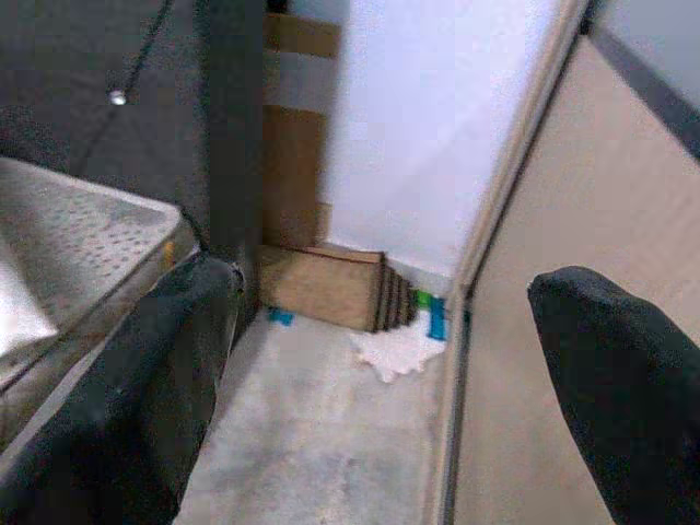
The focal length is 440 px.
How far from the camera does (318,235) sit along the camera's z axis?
112.1cm

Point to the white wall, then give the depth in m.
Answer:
[438, 121], 0.893 m

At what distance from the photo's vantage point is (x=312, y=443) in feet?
2.67

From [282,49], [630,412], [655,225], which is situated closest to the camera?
[630,412]

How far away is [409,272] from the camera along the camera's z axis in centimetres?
110.1

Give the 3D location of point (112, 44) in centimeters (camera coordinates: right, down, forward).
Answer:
(-31.2, -28.1, 57.5)

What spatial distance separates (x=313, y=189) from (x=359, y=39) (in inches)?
13.13

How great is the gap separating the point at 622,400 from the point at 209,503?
796mm

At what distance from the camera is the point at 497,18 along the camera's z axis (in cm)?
77.2

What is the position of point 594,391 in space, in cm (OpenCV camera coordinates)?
(4.3, 2.3, 7.8)

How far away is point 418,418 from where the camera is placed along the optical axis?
0.89 meters

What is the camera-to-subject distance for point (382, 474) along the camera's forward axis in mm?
794

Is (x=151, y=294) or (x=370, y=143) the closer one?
(x=151, y=294)

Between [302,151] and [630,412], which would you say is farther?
[302,151]

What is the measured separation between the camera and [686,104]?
0.36m

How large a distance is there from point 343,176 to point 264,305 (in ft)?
1.15

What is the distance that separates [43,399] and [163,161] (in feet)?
1.17

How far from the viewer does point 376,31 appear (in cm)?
83.0
